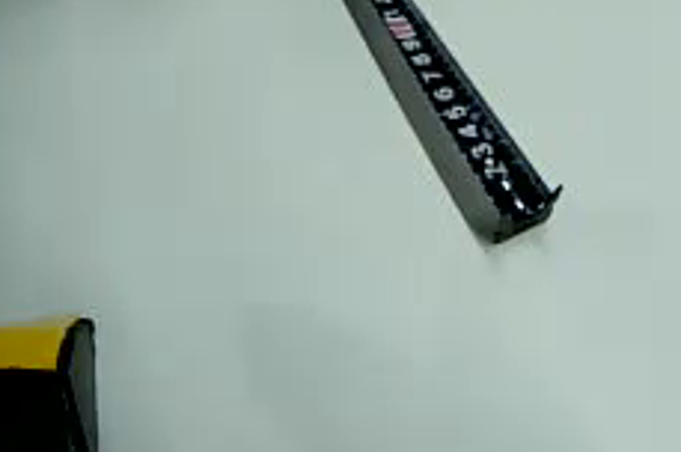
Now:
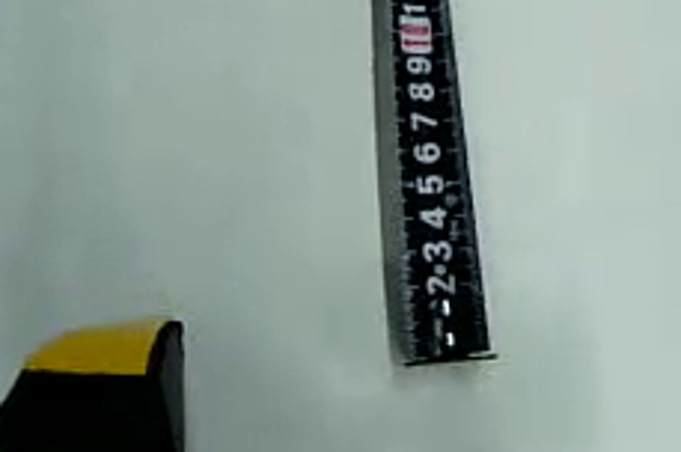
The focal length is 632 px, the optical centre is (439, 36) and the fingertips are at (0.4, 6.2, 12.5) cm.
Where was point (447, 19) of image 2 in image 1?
[419, 13]
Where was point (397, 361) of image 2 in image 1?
[481, 251]
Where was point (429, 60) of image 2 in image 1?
[417, 39]
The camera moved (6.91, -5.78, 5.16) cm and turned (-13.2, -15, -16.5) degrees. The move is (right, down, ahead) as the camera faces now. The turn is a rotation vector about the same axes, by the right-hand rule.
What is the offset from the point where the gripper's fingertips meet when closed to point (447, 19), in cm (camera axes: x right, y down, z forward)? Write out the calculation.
Same point in image 1: (419, 13)
Lens distortion: small
Without the rotation = (419, 13) rotated by (13.2, 15, 16.5) degrees = (618, -119)
Disparity in x = 618 - 447 = 171 px
Pixels from centre = 618 - 439 = 179 px
Depth = (focal length * move right - pixels from centre * move ahead) / disparity = (632 * 6.91 - 179 * 5.16) / 171 = (4367.12 - 923.64) / 171 = 3443.48 / 171 = 20.1 cm
Right of the camera = (x - centre x) * depth / focal length = (447 - 439) * 20.1 / 632 = 0.3 cm
Down from the camera = (y - centre y) * depth / focal length = (19 - 36) * 20.1 / 632 = -0.5 cm
Offset = (right, down, depth) - fingertips = (0.3, -0.5, 20.1) - (0.4, 6.2, 12.5) = (-0.1, -6.7, 7.6) cm
Between the fingers? no
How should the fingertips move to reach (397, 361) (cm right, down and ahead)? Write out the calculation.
Same point in image 1: (481, 251)
Lens distortion: too large to triangulate
Depth ~ 16.6 cm
Right of the camera ~ -1.2 cm
Down from the camera ~ 9.4 cm
Offset = (right, down, depth) - fingertips = (-1.2, 9.4, 16.6) - (0.4, 6.2, 12.5) = (-1.6, 3.2, 4.1) cm
Between the fingers? no
